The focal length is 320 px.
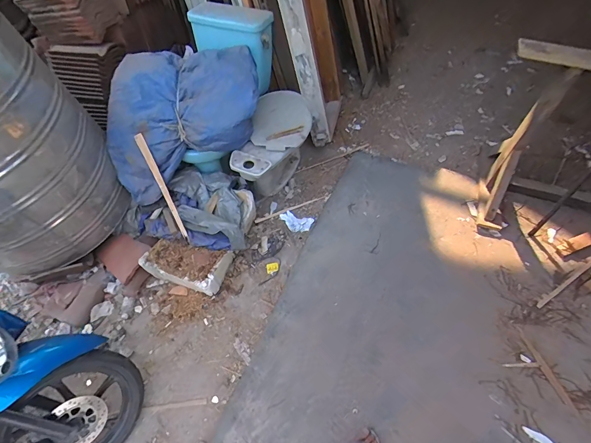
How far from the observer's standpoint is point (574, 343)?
1364 millimetres

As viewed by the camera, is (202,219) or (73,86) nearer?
(202,219)

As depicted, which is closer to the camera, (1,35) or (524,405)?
(1,35)

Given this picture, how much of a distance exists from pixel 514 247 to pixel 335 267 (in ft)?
3.102

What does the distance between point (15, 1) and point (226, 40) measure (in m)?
1.105

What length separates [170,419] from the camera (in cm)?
129.0

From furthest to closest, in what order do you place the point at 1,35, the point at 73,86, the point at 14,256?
the point at 73,86
the point at 14,256
the point at 1,35

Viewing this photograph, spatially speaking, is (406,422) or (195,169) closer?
(406,422)

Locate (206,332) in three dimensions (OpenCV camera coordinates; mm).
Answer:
(-412, 513, 1467)

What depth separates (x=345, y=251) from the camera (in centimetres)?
162.0

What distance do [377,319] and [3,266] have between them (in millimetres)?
1735

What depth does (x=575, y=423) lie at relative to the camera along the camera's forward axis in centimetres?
120.9

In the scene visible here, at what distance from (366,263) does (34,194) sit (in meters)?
1.500

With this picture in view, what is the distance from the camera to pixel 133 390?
1203 millimetres

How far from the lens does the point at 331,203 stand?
71.59 inches

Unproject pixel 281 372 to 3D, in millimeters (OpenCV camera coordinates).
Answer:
(-60, 631, 1325)

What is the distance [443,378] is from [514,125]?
1.964 meters

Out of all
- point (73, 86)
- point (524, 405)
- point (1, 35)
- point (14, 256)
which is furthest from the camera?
point (73, 86)

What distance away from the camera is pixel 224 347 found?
142.5 cm

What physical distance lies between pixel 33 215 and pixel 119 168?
41.2 centimetres

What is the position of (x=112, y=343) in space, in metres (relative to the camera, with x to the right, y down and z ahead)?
(-0.858, 0.573, 1.484)

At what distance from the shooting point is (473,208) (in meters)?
1.762

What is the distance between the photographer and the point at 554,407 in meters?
1.238
